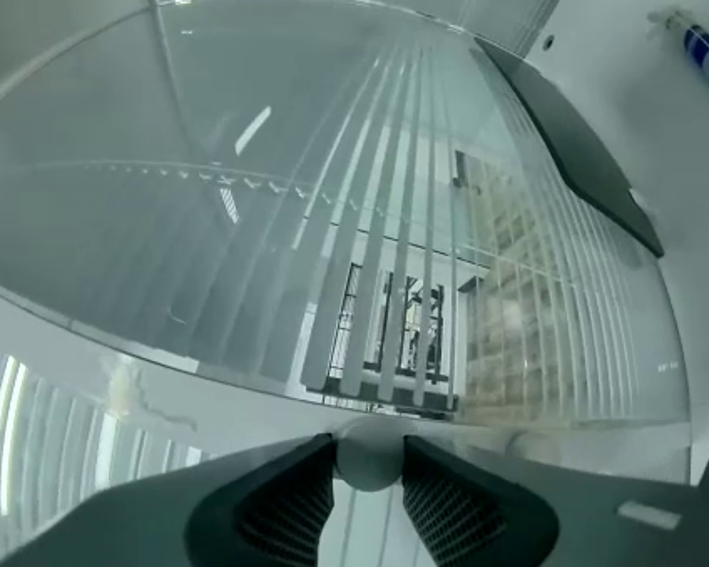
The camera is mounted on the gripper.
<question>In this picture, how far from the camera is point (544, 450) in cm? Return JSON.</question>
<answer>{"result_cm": 10.3}</answer>
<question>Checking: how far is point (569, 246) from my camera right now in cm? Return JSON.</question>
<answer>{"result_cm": 21.2}</answer>
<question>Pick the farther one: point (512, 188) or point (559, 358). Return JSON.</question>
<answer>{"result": "point (512, 188)"}</answer>
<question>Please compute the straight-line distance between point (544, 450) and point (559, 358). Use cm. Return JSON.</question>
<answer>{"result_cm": 8.2}</answer>
